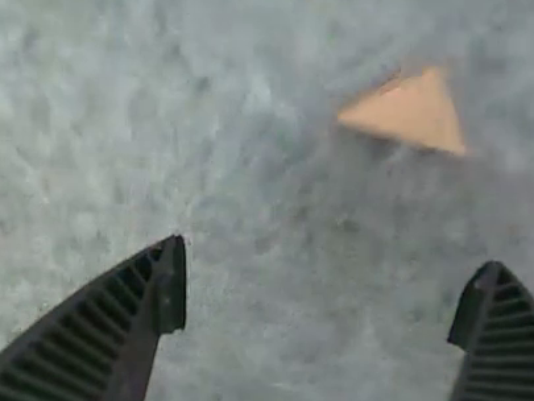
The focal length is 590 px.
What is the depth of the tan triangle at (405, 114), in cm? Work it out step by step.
Physical span: about 2.1 cm
Endpoints: (400, 140), (415, 75)
Span in pixels = sqrt((415 - 400)^2 + (140 - 75)^2) = 67 px
Depth = focal length * physical span / span in pixels = 590 * 2.1 / 67 = 18.5 cm
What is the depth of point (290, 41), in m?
0.191
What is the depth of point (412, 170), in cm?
19.9
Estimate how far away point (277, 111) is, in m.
0.191
